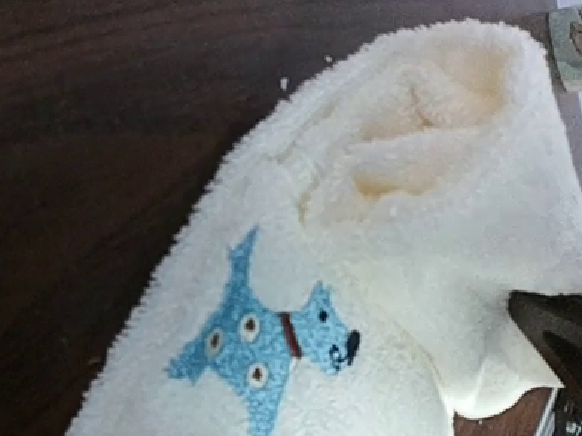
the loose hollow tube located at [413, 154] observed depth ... 0.098 m.
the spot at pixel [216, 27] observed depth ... 0.105 m.
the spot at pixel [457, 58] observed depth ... 0.095 m.
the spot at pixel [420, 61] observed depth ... 0.100 m.
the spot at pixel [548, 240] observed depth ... 0.109 m.
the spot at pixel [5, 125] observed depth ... 0.071 m.
